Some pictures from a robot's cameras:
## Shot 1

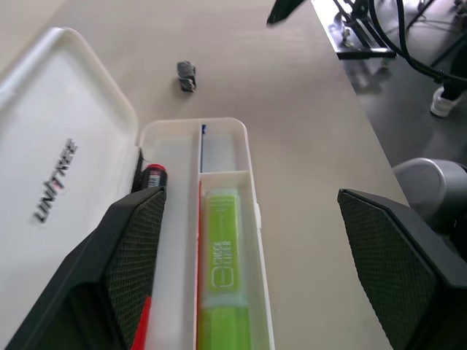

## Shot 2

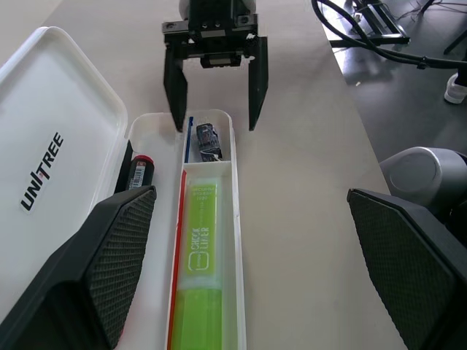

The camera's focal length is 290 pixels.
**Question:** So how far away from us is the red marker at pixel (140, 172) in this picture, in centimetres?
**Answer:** 20.8

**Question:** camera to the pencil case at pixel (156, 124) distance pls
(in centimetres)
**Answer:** 26.6

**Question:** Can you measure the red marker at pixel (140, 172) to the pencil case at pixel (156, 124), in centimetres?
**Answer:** 7.3

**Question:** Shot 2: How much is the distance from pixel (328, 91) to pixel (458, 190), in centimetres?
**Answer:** 18.9

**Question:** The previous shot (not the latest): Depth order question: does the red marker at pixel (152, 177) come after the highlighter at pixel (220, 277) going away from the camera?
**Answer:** yes

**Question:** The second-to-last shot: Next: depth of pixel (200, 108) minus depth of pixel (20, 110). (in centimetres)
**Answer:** 16.8

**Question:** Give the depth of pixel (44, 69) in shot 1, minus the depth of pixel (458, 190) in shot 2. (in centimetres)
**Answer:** -16.8

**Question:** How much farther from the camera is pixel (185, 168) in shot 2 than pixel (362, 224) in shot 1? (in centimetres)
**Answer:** 13.4

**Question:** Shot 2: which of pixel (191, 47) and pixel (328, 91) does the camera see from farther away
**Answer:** pixel (328, 91)

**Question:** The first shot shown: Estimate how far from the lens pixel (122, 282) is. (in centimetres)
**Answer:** 6.5

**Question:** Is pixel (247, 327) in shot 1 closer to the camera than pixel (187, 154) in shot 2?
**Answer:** yes

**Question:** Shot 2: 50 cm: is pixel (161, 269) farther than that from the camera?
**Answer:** no

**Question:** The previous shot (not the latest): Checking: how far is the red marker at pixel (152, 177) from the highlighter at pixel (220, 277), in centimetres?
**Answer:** 8.5

